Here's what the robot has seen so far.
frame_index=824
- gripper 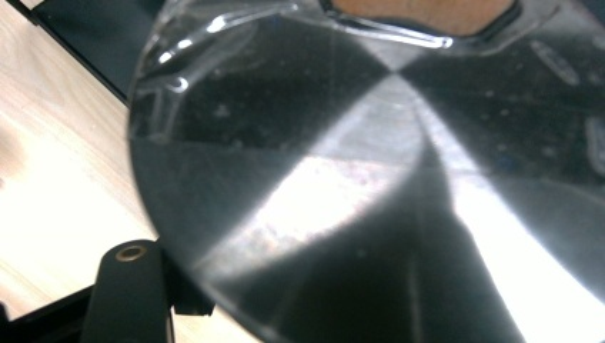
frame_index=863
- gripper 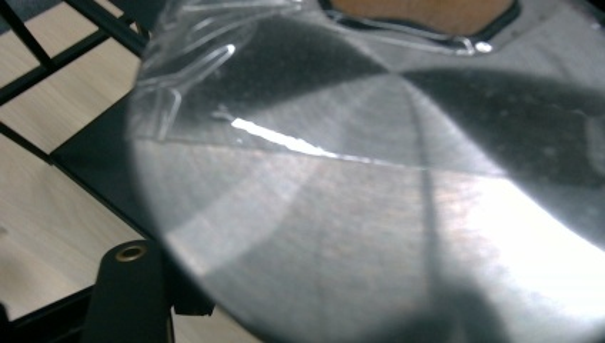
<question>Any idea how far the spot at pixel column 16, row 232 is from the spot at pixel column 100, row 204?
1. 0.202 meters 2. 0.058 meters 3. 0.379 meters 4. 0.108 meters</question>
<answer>4</answer>
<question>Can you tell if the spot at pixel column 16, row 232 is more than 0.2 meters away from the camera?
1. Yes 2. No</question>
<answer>1</answer>
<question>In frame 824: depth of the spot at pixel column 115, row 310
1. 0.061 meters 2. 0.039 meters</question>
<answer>1</answer>
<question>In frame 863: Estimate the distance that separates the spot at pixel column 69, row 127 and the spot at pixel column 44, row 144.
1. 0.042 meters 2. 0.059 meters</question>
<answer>1</answer>
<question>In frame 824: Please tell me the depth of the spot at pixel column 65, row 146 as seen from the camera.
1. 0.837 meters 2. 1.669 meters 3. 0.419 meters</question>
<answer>3</answer>
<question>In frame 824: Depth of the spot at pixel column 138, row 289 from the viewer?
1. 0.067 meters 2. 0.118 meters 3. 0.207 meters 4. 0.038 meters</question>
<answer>1</answer>
